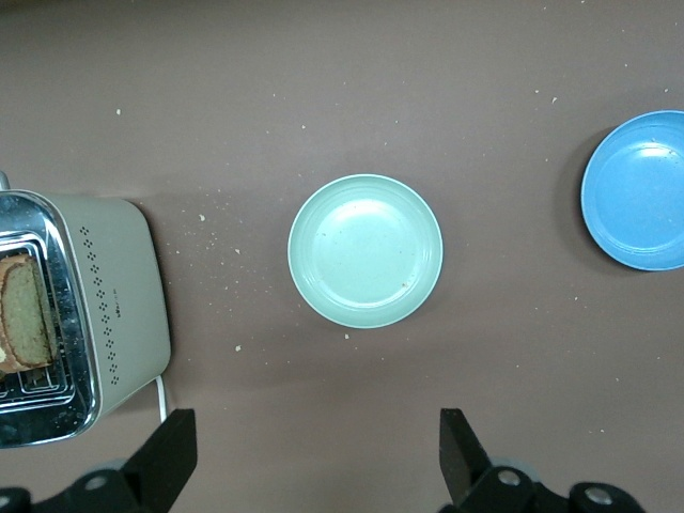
Tell me the up/down offset of the pale green plate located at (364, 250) relative to the end effector's line of sight in the wrist image. In centimeters, please. Use a full sentence.
=> For the arm to point straight at the pale green plate, its up/down shift in the gripper's own frame is 4 centimetres up.
Depth estimate for the toaster, please. In centimeters, please. Use a full sentence.
=> The z-distance from the camera to the toaster is 44 centimetres.
what correction lines the end effector up with the toaster? horizontal and vertical
In centimeters, please. Use a full sentence.
=> In the wrist camera view, aligning the jaws with the toaster takes a move of 24 centimetres left and 0 centimetres up.
Relative to where the hand is now, is the pale green plate left or right? Use a full sentence.
=> Relative to the end effector, the pale green plate falls on the right.
